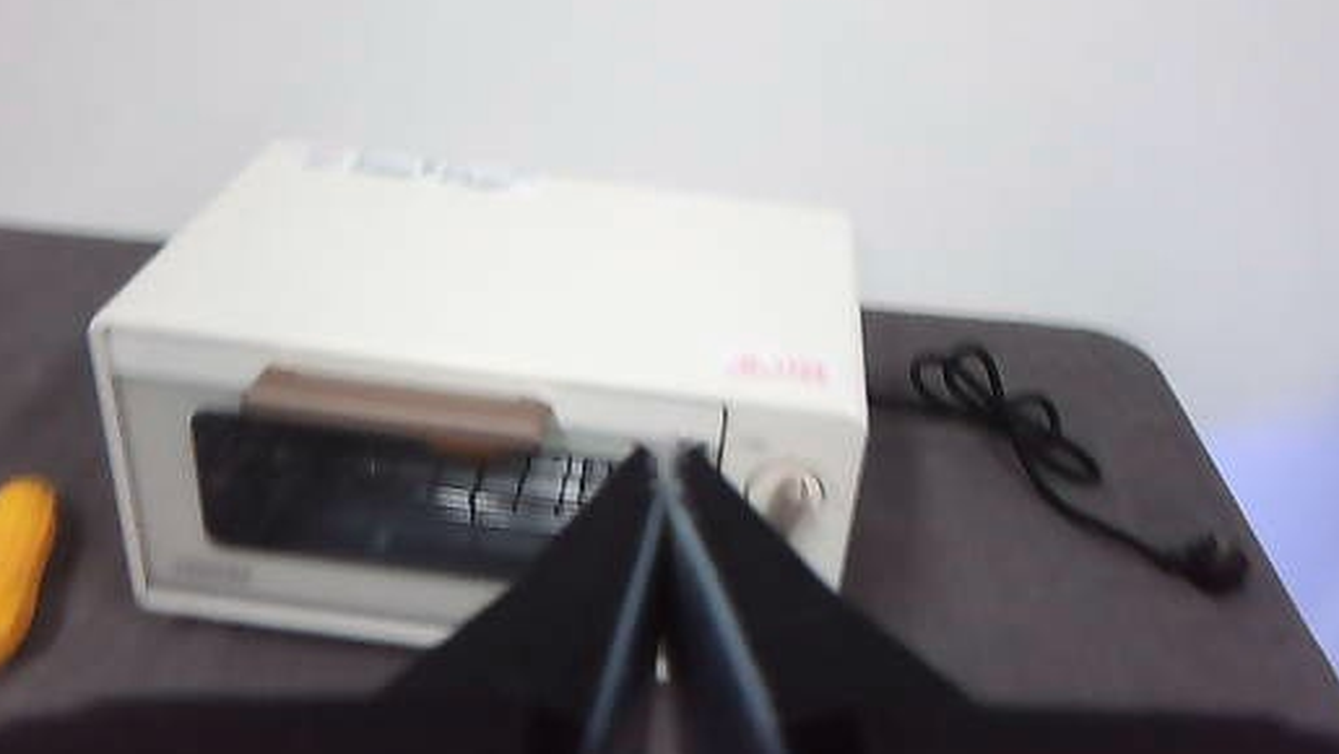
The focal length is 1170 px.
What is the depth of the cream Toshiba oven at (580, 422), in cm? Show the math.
True size ≈ 35.4 cm
Endpoints: (94, 361), (860, 457)
Size in the image = √((860 - 94)² + (457 - 361)²) = 772 px
Distance from the camera = focal length × true size / size in the image = 1170 × 35.4 / 772 = 53.7 cm
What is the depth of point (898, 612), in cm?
69.6
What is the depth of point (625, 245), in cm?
63.7
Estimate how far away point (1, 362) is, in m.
0.815
